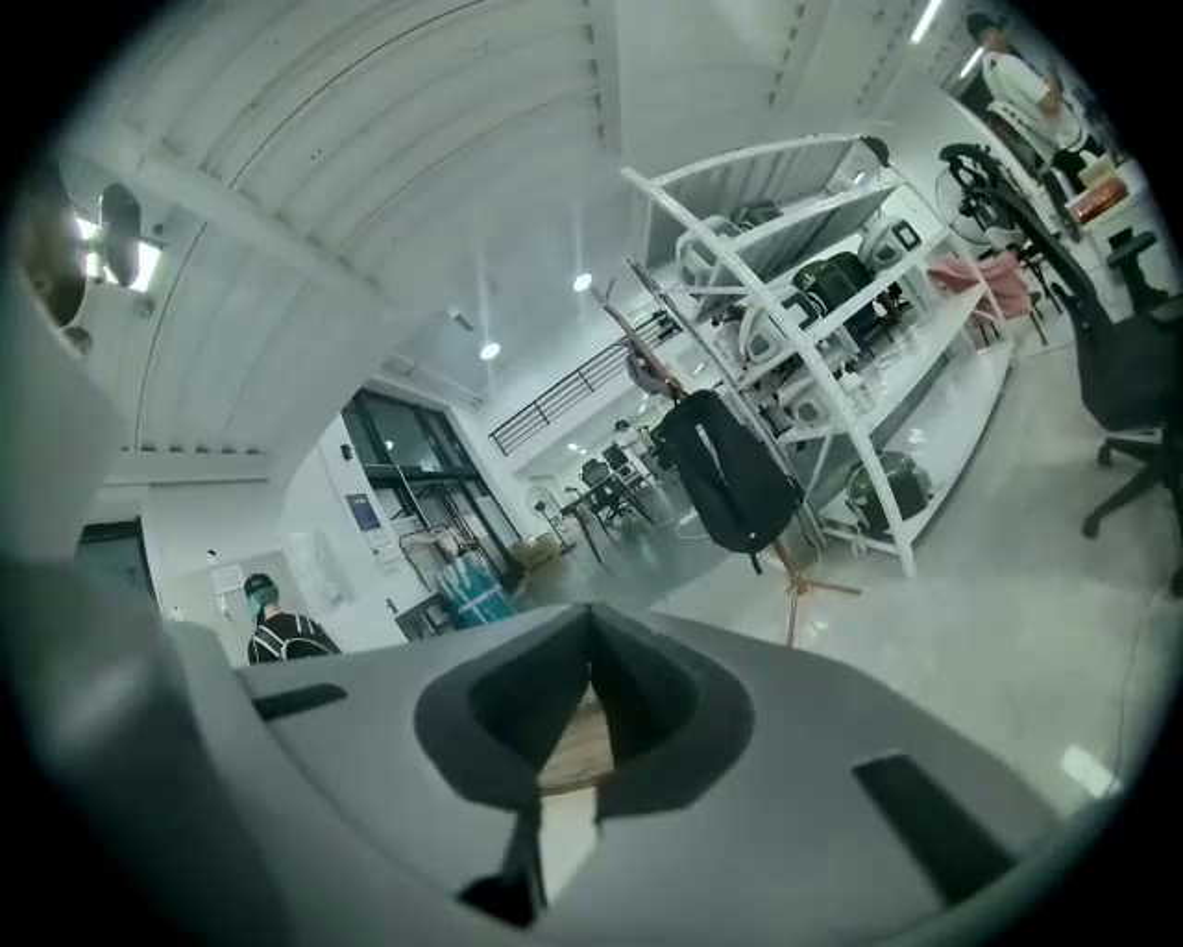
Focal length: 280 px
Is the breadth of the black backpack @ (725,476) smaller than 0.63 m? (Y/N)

Y.

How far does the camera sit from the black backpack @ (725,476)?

Around 86.6 cm.

